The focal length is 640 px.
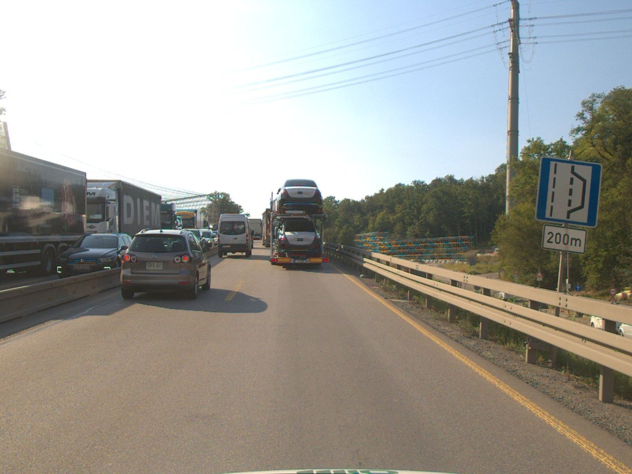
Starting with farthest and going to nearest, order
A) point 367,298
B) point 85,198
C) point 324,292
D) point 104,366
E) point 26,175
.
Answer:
point 85,198 → point 26,175 → point 324,292 → point 367,298 → point 104,366

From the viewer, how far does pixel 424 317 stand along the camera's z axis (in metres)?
12.8

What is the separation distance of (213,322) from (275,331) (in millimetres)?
1516

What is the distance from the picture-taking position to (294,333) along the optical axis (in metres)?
10.1

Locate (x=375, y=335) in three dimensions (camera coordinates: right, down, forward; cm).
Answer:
(94, 147, 1003)

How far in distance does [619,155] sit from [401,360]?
80.6 metres

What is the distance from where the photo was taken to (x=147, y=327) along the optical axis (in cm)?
1040

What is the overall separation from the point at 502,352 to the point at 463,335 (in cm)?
144

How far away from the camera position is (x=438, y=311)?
14.1 meters

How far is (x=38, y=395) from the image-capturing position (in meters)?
6.12

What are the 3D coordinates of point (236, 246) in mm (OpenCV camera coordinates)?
(-4872, 533, 39135)

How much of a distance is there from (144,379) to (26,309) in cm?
583

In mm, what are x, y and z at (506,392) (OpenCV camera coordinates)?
(1909, 1482, 6397)

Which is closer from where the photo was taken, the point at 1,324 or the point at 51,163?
the point at 1,324

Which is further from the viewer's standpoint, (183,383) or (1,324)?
(1,324)

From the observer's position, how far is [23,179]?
19965mm

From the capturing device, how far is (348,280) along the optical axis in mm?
21524

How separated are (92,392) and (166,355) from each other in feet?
6.47

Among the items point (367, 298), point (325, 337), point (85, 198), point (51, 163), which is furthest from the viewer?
point (85, 198)

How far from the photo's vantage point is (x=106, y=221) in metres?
30.4

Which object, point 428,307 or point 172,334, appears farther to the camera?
point 428,307

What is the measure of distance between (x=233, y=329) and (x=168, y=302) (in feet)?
14.8

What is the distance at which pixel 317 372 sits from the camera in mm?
7238
